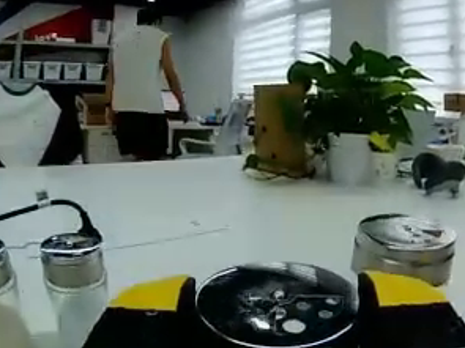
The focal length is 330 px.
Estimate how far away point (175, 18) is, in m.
5.39
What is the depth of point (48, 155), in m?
0.85
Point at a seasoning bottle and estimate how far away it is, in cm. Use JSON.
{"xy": [74, 276], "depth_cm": 16.2}
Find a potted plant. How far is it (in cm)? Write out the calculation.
Pixel: (358, 96)
Edges: (305, 127), (417, 94)
Apparent size = √((417 − 305)² + (127 − 94)²) = 117 px
Real size ≈ 29.9 cm
Depth = focal length × real size ÷ apparent size = 330 × 29.9 ÷ 117 = 84.3 cm
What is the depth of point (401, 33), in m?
2.44
